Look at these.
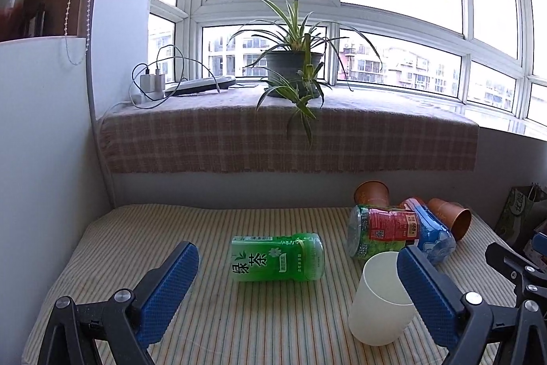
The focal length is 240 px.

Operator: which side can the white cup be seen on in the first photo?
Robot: Right.
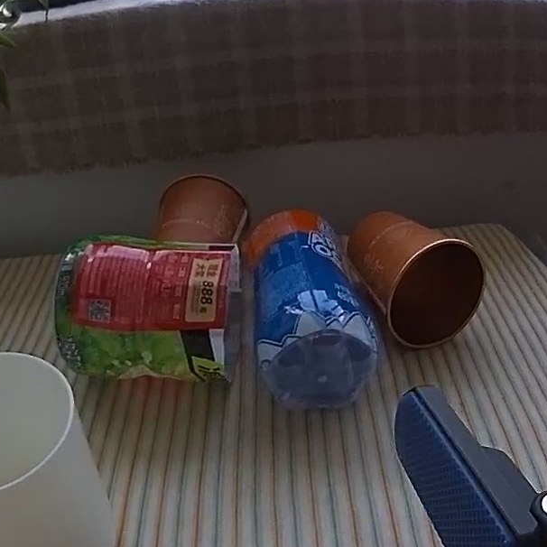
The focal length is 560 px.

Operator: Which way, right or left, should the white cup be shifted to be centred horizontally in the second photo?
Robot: Right.
